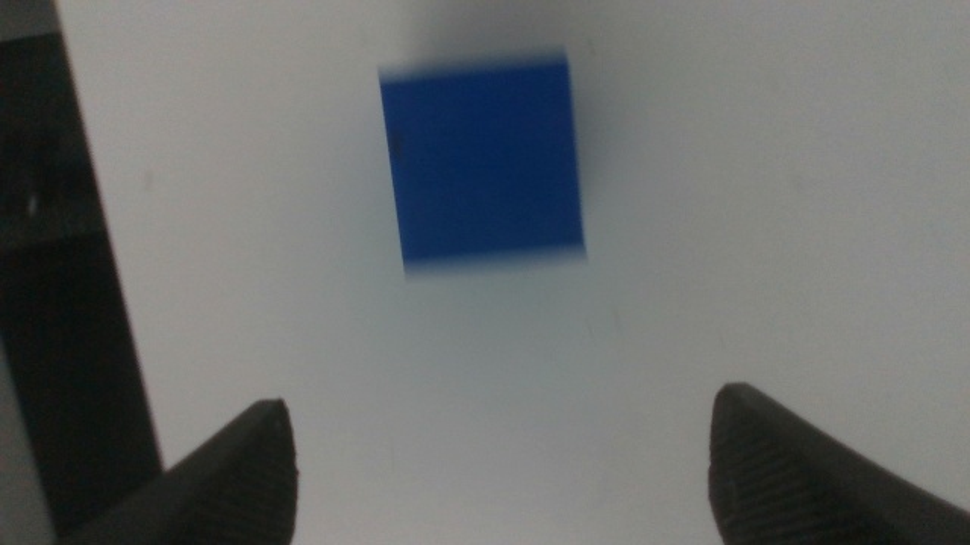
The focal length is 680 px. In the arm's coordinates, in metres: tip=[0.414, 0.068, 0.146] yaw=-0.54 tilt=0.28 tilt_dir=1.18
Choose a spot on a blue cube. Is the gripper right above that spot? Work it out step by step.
Blue cube: pixel (476, 120)
Spot straight below the gripper: (517, 317)
Error right in the picture ≈ -0.008 m
Error up in the picture ≈ 0.063 m
Picture right, in the arm's axes = (cos(yaw), sin(yaw)) = (cos(-0.54), sin(-0.54)) = (0.858, -0.514)
Picture up, in the arm's axes = (-sin(yaw), cos(yaw)) = (0.514, 0.858)
Move = error right × picture right + error up × picture up = -0.008 × (0.858, -0.514) + 0.063 × (0.514, 0.858) = (0.026, 0.058) m
Goal = tip + move = (0.414, 0.068) + (0.026, 0.058) = (0.440, 0.126) m
Distance to move = √(0.026² + 0.058²) = 0.064 m
Lined up (within 0.02 m)? 0.064 ≥ 0.02, so no
